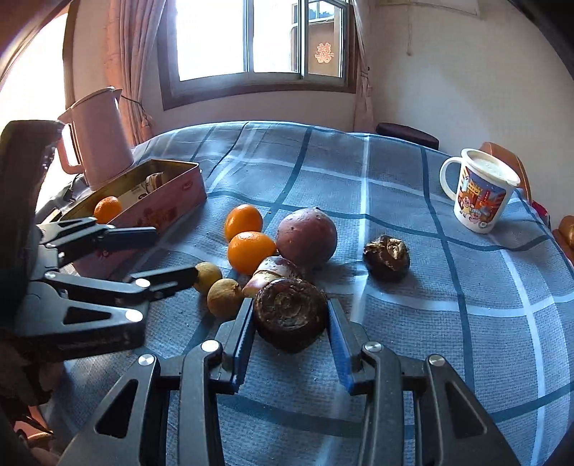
### How far is point [191, 110] from me, looking through this camera, in centimeters?
99.3 cm.

### Which sits closer to the camera, point [264, 130] or point [391, 357], in this frame?
Point [391, 357].

### Are the camera and point [164, 260] separated by more than 9 cm? Answer yes or no.
Yes.

### what depth is point [315, 190] at
Answer in centimeters.
28.8 cm.

### What is the distance between the camera and point [214, 86], in centimeters?
103.9 cm.

### Report the depth value at point [447, 282]. Answer in centimeters.
16.8 cm.

